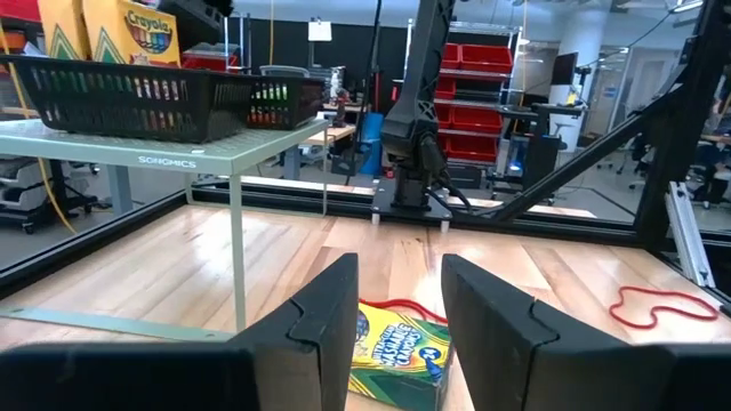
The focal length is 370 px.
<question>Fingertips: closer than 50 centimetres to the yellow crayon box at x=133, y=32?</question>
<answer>Yes</answer>
